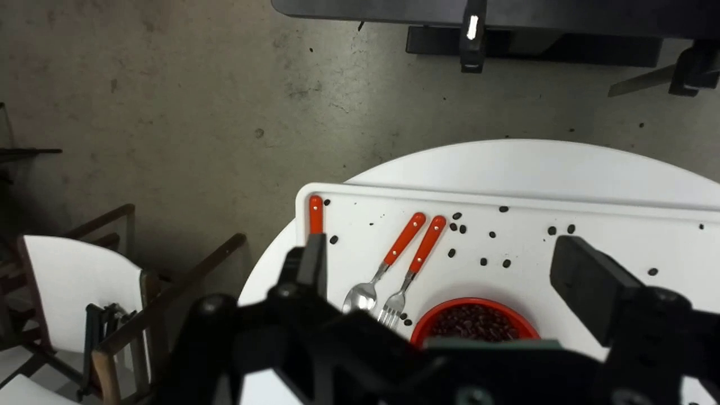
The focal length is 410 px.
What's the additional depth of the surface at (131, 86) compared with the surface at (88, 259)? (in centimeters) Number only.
42
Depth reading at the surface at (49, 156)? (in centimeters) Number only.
184
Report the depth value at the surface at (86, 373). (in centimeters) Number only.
124
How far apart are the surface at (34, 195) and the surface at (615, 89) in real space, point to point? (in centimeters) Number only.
230
